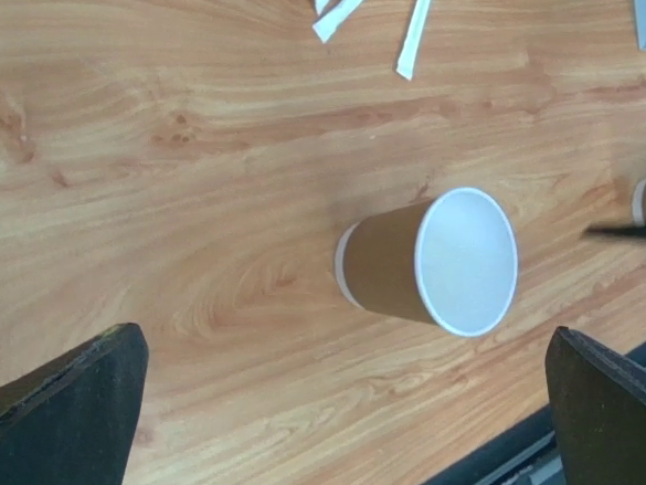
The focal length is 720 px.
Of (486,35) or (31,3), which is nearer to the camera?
(31,3)

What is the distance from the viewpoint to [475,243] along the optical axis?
1.500 ft

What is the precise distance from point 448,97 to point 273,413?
27.7cm

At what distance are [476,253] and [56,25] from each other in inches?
10.87

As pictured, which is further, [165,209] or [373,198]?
[373,198]

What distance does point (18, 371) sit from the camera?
355 millimetres

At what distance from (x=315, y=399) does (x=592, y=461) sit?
35.3 cm

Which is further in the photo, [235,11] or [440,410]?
[440,410]

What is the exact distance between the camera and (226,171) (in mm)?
432

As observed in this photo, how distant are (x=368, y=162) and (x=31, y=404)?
0.41m

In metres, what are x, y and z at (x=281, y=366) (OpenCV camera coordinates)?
(-0.026, 0.077, 0.448)

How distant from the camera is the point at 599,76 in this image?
691 mm

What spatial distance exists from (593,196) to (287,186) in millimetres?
353

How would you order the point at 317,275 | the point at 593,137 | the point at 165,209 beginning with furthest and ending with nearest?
the point at 593,137 → the point at 317,275 → the point at 165,209

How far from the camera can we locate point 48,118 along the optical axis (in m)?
0.37

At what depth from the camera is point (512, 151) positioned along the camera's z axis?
602 mm

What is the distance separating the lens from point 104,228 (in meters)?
0.39

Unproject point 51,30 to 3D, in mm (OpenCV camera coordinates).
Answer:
(-139, -109, 374)

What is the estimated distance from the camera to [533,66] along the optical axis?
2.050 ft

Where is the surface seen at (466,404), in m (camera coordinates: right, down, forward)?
(0.112, 0.126, 0.551)

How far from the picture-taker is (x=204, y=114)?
1.396 feet

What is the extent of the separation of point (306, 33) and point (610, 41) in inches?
15.04

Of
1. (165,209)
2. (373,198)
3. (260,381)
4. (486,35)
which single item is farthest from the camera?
(486,35)
